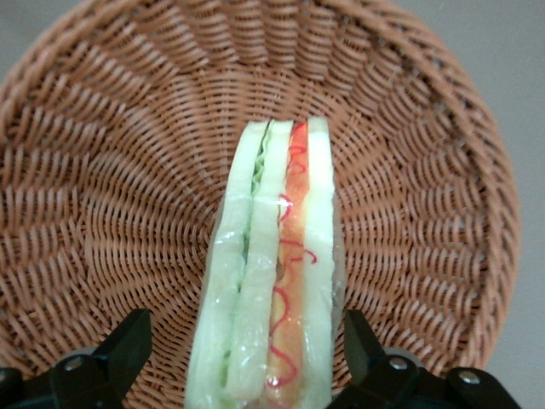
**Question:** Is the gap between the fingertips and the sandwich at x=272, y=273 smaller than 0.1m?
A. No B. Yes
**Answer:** B. Yes

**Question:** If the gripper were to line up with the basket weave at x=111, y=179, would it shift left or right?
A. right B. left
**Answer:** B. left

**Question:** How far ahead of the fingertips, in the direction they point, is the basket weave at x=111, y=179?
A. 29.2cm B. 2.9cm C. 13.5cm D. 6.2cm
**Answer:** D. 6.2cm

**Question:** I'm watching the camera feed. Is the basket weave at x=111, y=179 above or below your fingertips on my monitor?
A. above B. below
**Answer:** A. above

